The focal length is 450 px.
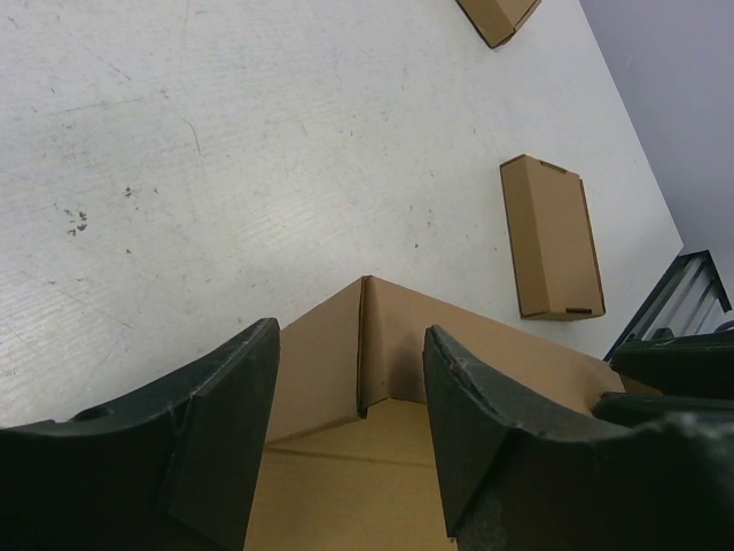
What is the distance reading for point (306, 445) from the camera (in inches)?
8.93

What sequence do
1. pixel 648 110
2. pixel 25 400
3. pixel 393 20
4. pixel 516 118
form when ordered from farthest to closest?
pixel 648 110 > pixel 516 118 > pixel 393 20 > pixel 25 400

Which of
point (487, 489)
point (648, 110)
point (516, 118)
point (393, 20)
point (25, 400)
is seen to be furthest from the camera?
point (648, 110)

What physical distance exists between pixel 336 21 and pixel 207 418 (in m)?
0.30

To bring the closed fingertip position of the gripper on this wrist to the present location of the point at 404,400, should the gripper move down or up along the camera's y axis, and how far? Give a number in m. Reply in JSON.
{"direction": "down", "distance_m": 0.021}

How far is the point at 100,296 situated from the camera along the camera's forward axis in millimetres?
193

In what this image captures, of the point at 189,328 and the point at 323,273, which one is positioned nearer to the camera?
the point at 189,328

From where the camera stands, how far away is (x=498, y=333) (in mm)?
197

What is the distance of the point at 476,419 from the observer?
0.08 metres

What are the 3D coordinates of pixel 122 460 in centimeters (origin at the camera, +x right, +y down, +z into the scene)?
(-3.0, 2.2, 5.5)

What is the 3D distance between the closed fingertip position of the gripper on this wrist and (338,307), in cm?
2.8

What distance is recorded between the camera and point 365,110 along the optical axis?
30.7 cm

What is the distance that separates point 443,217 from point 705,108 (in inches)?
18.87

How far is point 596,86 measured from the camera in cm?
54.3

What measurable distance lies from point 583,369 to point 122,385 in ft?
0.75

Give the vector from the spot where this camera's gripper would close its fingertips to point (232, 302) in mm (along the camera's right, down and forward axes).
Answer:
(-61, -6, 77)

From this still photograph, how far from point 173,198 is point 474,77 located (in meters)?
0.29

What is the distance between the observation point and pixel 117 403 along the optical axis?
8.1 centimetres

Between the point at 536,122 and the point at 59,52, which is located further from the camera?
the point at 536,122

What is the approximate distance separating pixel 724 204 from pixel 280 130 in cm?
62.5

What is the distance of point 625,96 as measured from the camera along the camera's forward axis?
620mm

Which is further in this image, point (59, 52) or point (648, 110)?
point (648, 110)

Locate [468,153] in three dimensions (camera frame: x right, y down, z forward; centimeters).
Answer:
(8.4, -10.3, 36.5)

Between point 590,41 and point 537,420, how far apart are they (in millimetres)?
640

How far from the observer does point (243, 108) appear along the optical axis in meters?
0.25

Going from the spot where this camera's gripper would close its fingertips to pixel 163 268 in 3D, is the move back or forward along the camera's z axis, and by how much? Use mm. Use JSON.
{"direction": "forward", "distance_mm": 61}

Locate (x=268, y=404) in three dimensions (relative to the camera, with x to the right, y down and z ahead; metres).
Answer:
(-0.029, 0.037, 0.135)
